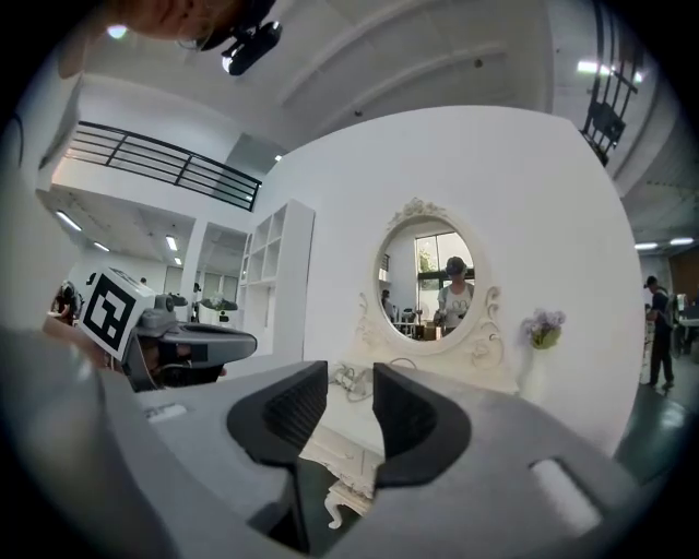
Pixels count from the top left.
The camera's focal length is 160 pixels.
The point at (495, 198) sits 539 millimeters from the camera.
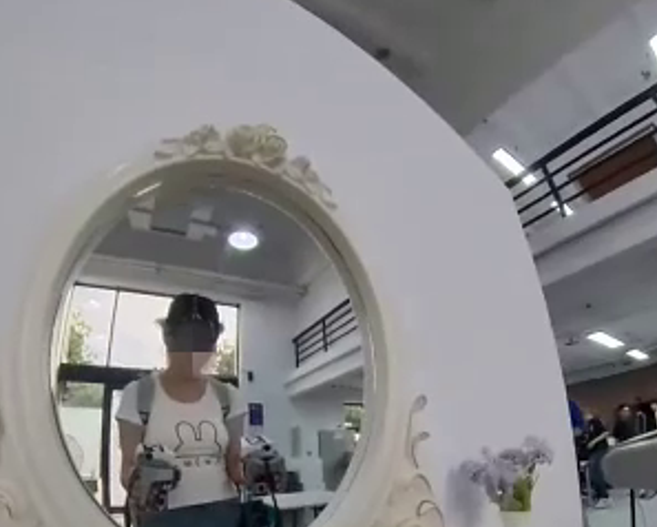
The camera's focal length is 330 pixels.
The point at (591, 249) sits 2680 millimeters from the camera.
